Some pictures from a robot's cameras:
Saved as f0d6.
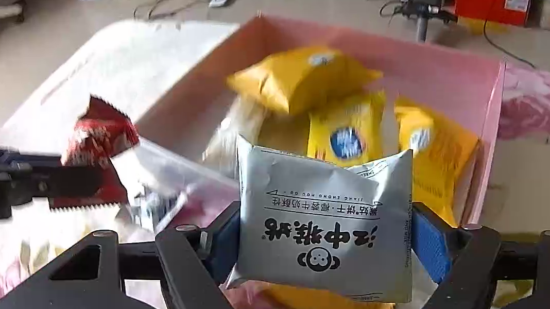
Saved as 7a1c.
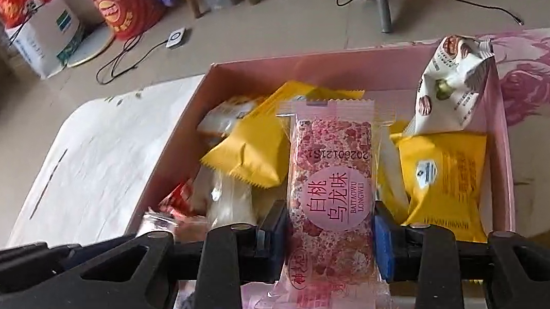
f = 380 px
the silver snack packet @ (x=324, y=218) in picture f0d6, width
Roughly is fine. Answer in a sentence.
The span of the silver snack packet @ (x=324, y=218) in picture f0d6 from edge to edge is 6 centimeters.
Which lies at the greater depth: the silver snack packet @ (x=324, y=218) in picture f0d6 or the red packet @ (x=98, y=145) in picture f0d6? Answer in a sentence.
Of the pair the silver snack packet @ (x=324, y=218) in picture f0d6 and the red packet @ (x=98, y=145) in picture f0d6, the one farther out is the red packet.
